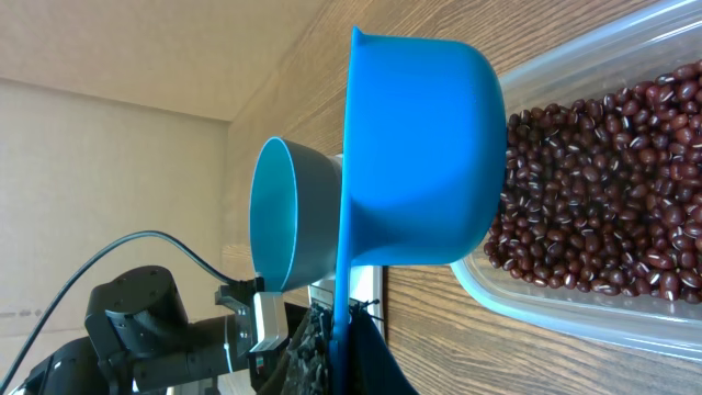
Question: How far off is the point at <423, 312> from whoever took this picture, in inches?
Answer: The distance from the camera to the point at <423, 312> is 12.3 in.

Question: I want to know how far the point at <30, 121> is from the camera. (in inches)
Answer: From the lens, the point at <30, 121> is about 29.7 in away.

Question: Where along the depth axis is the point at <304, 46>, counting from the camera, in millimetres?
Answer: The z-distance from the camera to the point at <304, 46> is 610 mm.

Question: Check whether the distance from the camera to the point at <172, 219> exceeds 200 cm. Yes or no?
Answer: no

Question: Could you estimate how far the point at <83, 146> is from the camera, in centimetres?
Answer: The camera sees the point at <83, 146> at a depth of 82.0 cm.

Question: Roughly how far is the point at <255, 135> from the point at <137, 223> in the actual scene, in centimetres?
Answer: A string stretched from the point at <255, 135> to the point at <137, 223> would measure 39.6 cm.

